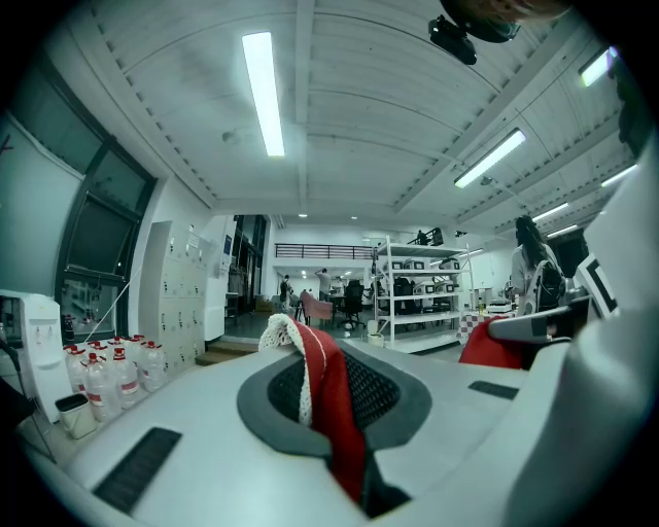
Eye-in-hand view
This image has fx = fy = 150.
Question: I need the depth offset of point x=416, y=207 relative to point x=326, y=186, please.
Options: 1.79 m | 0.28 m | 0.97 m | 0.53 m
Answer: 0.53 m

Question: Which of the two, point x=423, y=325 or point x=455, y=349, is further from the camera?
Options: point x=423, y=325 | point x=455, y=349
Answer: point x=423, y=325

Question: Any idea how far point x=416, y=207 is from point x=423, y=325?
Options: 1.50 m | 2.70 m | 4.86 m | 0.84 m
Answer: 2.70 m

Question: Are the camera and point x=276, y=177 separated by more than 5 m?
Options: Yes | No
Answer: No

